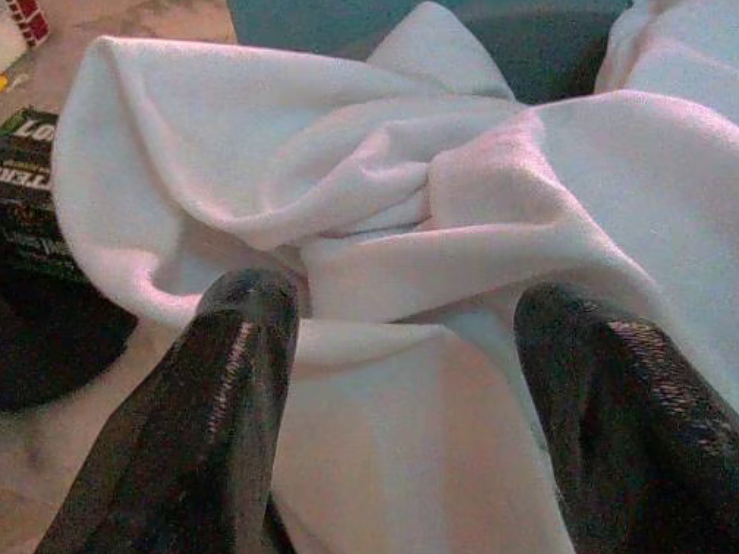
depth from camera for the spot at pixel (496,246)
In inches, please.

Close to 4.5 inches.

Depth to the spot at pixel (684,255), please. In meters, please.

Maybe 0.117 meters.

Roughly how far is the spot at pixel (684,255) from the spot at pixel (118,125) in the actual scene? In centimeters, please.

About 13.9 centimeters, straight-line.

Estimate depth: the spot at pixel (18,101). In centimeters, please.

112.1 centimeters, roughly.

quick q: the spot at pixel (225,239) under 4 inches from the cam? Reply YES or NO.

NO

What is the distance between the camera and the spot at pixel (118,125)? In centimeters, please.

It's about 15.5 centimeters away.

